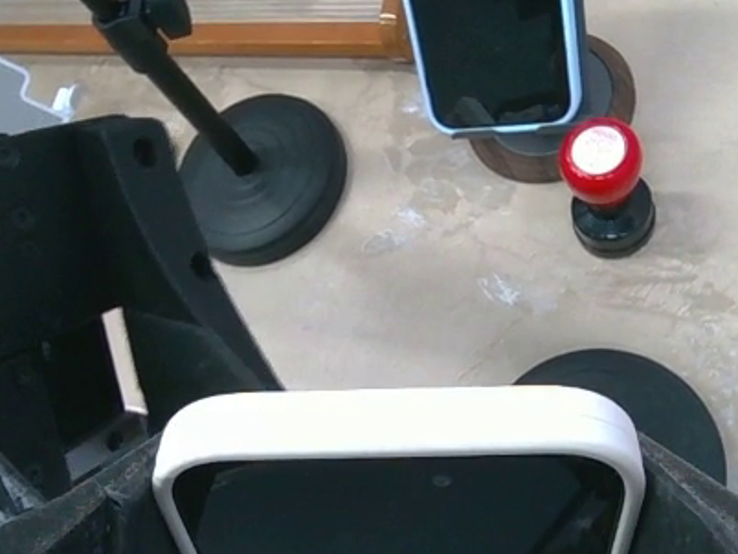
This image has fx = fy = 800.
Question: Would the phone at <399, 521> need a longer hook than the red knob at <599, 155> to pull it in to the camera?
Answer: No.

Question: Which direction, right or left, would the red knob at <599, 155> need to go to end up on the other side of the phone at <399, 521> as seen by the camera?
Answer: Left.

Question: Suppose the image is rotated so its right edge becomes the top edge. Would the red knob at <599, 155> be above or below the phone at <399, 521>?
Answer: Above.

